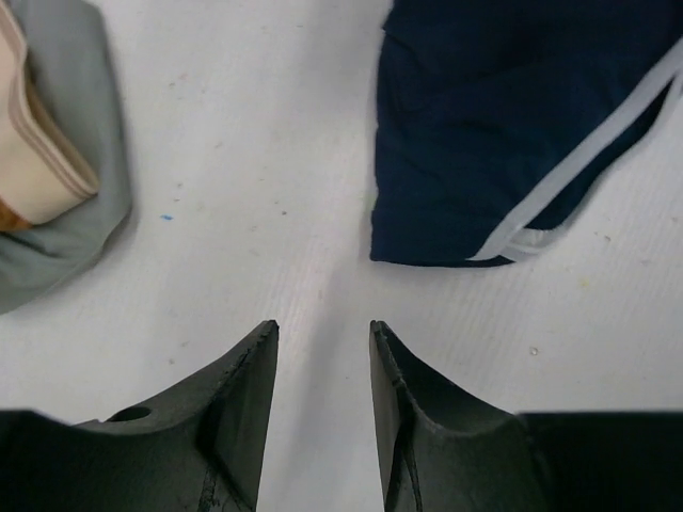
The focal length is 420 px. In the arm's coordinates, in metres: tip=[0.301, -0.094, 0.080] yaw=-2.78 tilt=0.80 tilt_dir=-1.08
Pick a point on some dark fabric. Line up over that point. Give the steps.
Dark fabric: pixel (494, 85)
Spot straight below the gripper: (348, 301)
Offset right in the picture: about 0.068 m
Offset up in the picture: about 0.100 m
Picture right, in the arm's axes = (cos(yaw), sin(yaw)) = (cos(-2.78), sin(-2.78)) = (-0.935, -0.354)
Picture up, in the arm's axes = (-sin(yaw), cos(yaw)) = (0.354, -0.935)
Move = offset right * picture right + offset up * picture up = 0.068 * (-0.935, -0.354) + 0.100 * (0.354, -0.935) = (-0.028, -0.118) m
Goal = tip + move = (0.301, -0.094) + (-0.028, -0.118) = (0.273, -0.212) m
Distance to move = sqrt((-0.028)^2 + (-0.118)^2) = 0.121 m
Lined up before the move (within 0.02 m)? 0.121 >= 0.02, so no
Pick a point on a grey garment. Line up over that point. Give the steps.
Grey garment: pixel (72, 72)
Spot straight below the gripper: (348, 301)
Offset right in the picture: about -0.141 m
Offset up in the picture: about 0.116 m
Picture right, in the arm's axes = (cos(yaw), sin(yaw)) = (cos(-2.78), sin(-2.78)) = (-0.935, -0.354)
Picture up, in the arm's axes = (-sin(yaw), cos(yaw)) = (0.354, -0.935)
Move = offset right * picture right + offset up * picture up = -0.141 * (-0.935, -0.354) + 0.116 * (0.354, -0.935) = (0.173, -0.059) m
Goal = tip + move = (0.301, -0.094) + (0.173, -0.059) = (0.474, -0.153) m
Distance to move = sqrt(0.173^2 + (-0.059)^2) = 0.183 m
Lined up before the move (within 0.02 m)? 0.183 >= 0.02, so no
